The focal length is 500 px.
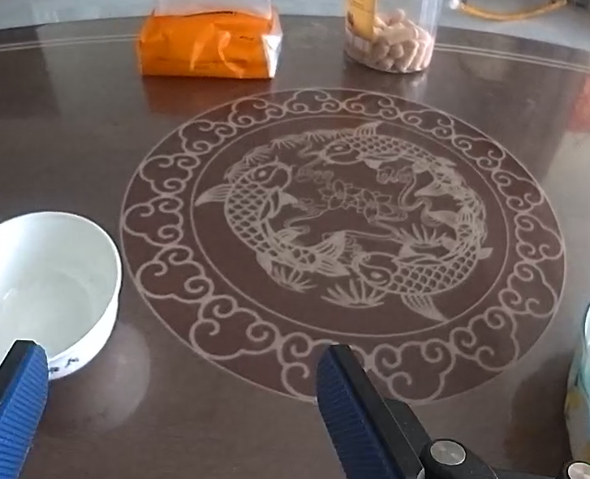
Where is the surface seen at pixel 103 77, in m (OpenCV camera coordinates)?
(-0.206, -0.180, 0.502)

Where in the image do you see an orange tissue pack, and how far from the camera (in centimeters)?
(210, 45), 48.1 centimeters

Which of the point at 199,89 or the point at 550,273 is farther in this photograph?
the point at 199,89

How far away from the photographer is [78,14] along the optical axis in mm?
1813

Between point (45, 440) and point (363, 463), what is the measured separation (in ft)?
0.754

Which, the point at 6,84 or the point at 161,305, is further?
the point at 6,84

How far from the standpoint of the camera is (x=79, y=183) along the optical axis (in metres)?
0.389

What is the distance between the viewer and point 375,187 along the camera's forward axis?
0.408 meters

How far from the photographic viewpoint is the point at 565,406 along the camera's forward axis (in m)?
0.286

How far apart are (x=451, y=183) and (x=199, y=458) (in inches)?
11.75

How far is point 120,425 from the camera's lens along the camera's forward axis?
26.1 centimetres

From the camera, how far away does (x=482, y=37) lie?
0.621 meters

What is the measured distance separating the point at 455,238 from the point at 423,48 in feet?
0.812

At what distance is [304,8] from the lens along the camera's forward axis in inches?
71.87

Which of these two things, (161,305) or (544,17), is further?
(544,17)

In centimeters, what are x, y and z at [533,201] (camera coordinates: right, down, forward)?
(21.6, -3.0, 41.1)

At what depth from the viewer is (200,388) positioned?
0.929 ft

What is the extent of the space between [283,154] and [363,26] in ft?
0.621

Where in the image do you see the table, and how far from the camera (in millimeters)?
(22,105), 464 millimeters
